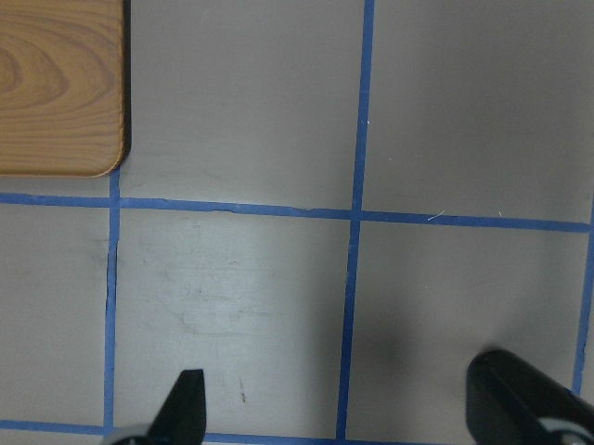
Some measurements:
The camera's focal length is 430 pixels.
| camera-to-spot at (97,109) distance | 41.9 cm |
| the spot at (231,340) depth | 43.8 cm |
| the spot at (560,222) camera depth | 43.0 cm |
